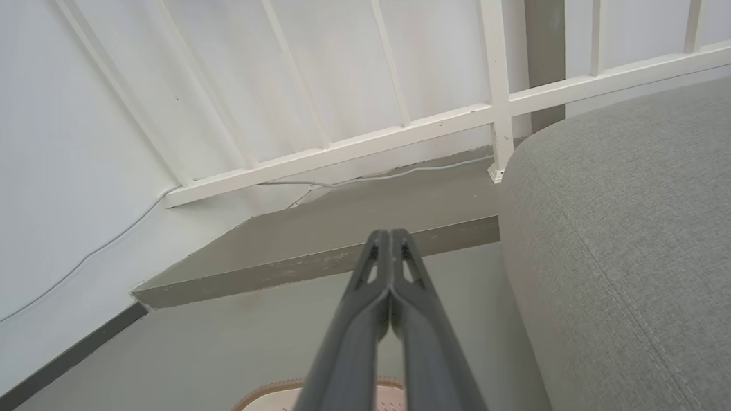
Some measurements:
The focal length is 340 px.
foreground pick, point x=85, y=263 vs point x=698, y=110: point x=698, y=110
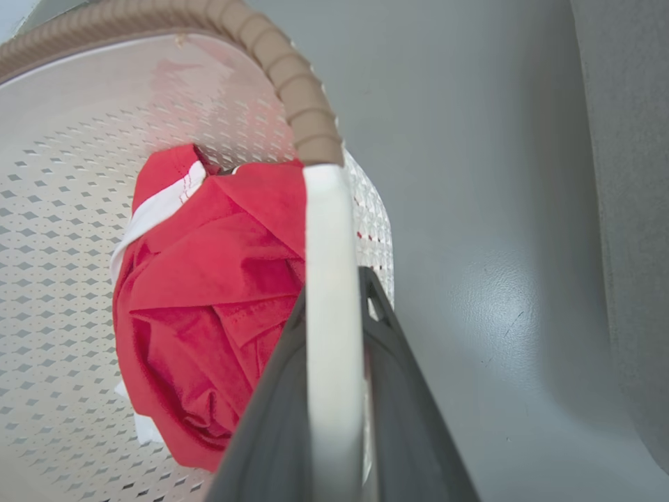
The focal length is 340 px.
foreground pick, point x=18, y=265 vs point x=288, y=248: point x=288, y=248
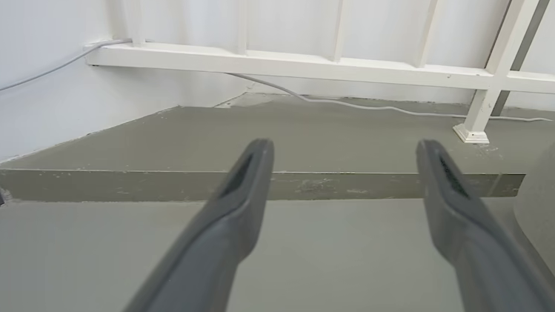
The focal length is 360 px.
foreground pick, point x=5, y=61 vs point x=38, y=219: point x=5, y=61
